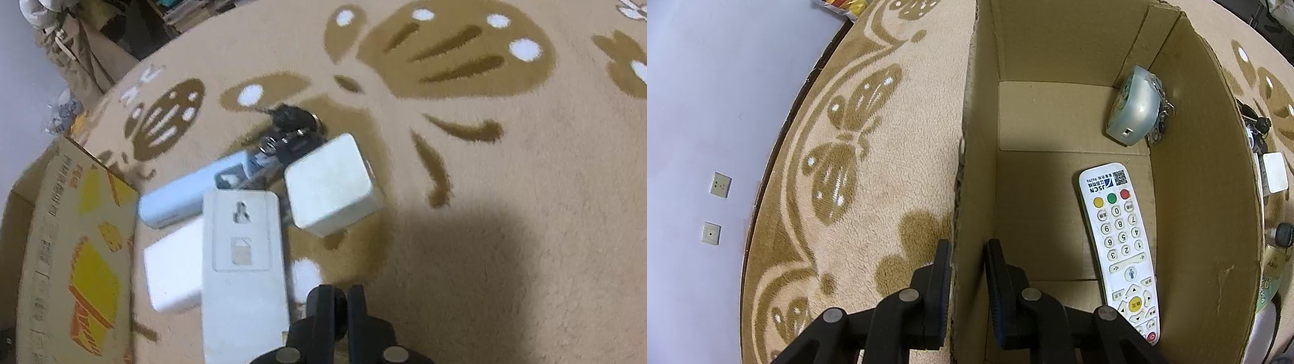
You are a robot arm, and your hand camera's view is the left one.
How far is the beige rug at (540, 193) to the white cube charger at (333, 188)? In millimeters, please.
122 millimeters

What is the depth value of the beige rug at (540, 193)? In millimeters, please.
150 millimeters

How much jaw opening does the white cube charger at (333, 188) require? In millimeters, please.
53 millimeters

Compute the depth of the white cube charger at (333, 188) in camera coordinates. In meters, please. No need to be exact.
0.17 meters

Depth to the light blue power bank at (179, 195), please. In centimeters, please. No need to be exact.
21 centimeters

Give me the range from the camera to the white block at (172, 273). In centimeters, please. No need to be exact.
19 centimeters

